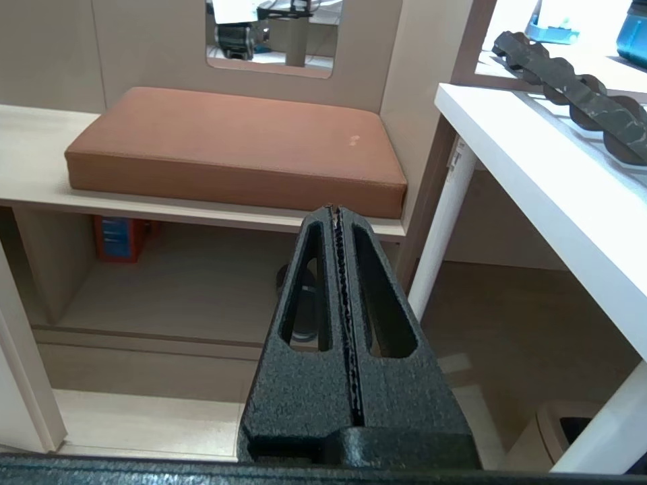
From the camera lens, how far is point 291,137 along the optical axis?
3.199 ft

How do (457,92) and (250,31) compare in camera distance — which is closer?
(457,92)

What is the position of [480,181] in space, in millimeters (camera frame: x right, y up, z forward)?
(478, 184, 1354)

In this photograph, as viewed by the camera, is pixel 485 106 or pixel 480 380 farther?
pixel 480 380

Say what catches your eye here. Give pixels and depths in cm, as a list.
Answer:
- white bench (567, 201): 39.5 cm
- brown cushion (236, 144): 90.4 cm

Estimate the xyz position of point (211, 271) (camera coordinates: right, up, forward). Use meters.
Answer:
(-0.318, -0.085, 1.205)

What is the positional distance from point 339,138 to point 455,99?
0.392m

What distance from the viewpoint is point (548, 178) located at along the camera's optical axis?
43.4cm

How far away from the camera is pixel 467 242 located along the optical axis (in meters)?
1.504

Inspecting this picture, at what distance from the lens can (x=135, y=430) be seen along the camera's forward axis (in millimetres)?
887

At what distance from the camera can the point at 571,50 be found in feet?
3.445

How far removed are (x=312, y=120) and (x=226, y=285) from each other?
496 mm

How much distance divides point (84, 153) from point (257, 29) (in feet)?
1.848

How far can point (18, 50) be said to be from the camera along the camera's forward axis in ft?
3.505

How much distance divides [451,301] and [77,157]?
1.086 meters

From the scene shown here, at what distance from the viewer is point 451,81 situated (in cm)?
70.4

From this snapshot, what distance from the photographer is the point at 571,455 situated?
1.292 ft

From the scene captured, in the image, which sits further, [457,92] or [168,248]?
[168,248]
